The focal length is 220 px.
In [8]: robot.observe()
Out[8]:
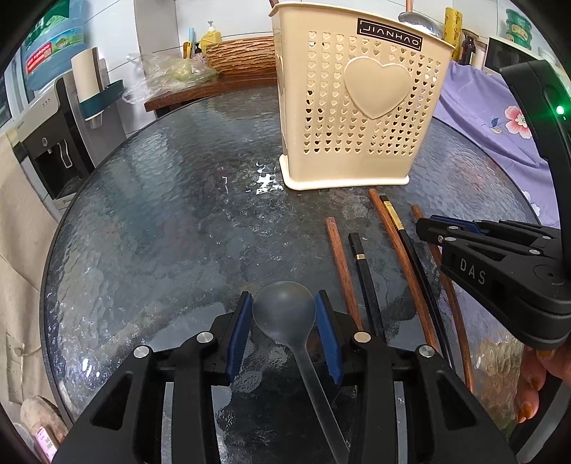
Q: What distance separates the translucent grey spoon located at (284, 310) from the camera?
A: About 12.4 centimeters.
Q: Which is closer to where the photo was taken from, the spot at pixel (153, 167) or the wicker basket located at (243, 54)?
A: The spot at pixel (153, 167).
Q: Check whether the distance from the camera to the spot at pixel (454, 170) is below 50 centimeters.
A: Yep.
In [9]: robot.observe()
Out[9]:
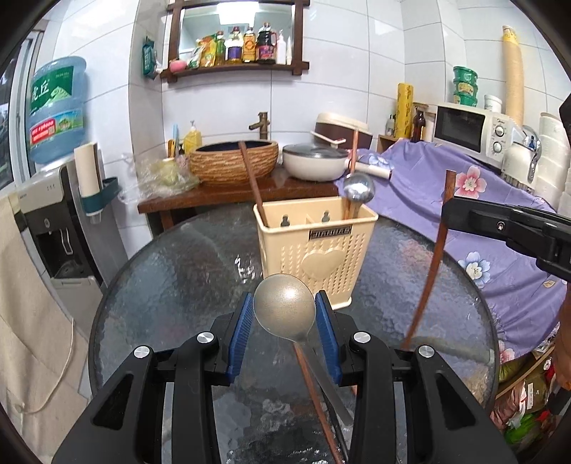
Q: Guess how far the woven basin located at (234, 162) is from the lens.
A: About 73.5 centimeters.
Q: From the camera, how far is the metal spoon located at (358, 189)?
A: About 28.2 centimeters.
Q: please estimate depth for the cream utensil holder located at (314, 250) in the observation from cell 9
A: About 24.7 centimeters.
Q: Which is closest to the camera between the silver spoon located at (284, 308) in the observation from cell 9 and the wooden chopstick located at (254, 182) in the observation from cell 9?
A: The silver spoon.
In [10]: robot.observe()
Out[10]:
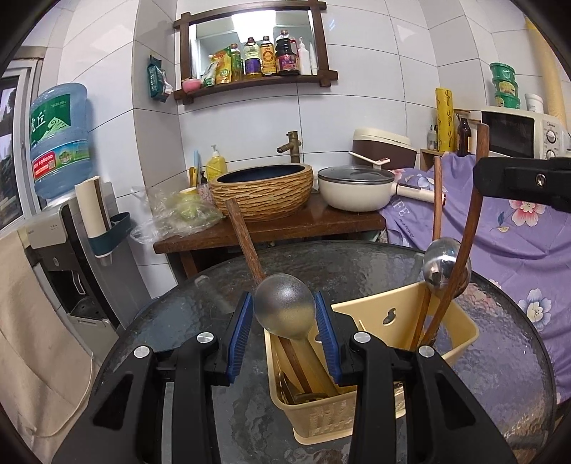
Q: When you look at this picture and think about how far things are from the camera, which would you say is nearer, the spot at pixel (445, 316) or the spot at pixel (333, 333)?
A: The spot at pixel (333, 333).
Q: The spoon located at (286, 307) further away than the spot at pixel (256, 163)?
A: Nope.
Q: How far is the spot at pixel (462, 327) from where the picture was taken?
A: About 11.1 centimeters.
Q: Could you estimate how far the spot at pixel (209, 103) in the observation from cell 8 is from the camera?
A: About 38.9 centimeters.
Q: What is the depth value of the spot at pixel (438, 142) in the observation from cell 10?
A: About 86.7 centimeters.
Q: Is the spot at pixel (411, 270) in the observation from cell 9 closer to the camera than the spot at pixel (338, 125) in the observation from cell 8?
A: Nope.
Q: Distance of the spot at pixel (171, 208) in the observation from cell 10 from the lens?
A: About 68.6 centimeters.
